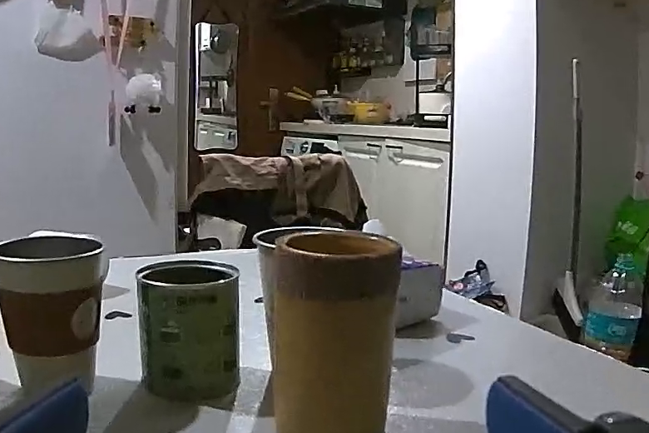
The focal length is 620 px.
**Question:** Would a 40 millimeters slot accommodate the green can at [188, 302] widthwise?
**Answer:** No.

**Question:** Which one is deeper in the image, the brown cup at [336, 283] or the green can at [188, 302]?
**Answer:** The green can.

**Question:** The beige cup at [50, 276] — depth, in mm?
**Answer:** Approx. 362 millimeters.

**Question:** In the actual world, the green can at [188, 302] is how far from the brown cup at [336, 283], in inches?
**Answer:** Approx. 4.7 inches.

